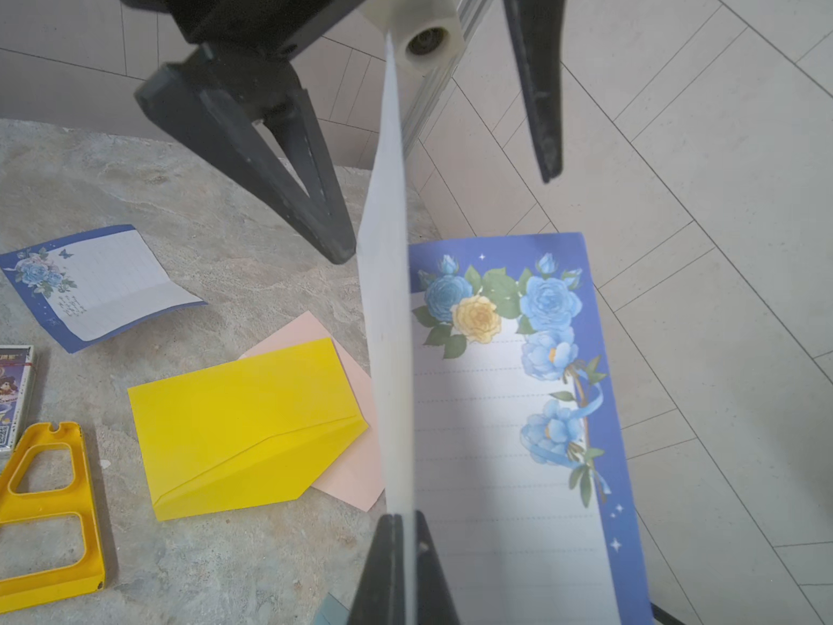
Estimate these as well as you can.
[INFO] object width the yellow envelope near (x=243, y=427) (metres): 0.151
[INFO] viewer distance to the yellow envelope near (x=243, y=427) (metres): 0.393
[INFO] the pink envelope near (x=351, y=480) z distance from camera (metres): 0.418
